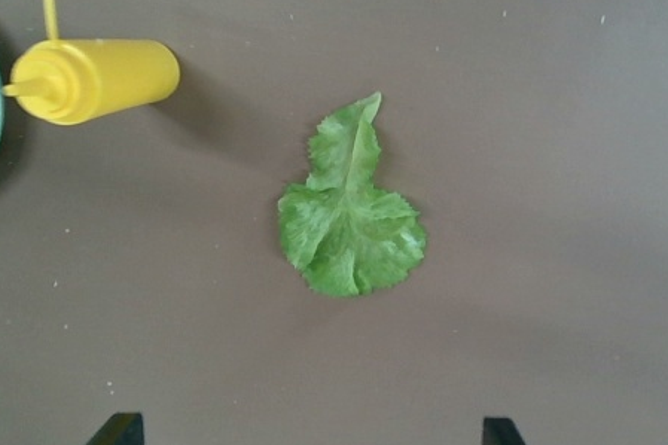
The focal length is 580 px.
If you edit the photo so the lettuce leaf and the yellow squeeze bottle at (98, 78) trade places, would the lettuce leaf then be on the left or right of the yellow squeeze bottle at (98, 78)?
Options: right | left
left
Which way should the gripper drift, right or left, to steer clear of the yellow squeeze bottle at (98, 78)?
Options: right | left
right
